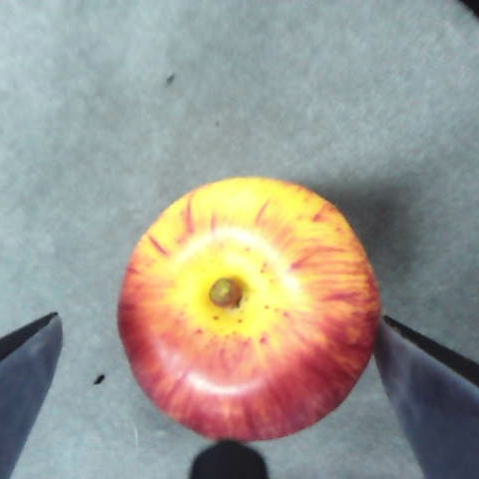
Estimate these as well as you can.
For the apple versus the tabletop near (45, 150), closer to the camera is the apple.
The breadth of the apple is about 62 mm.
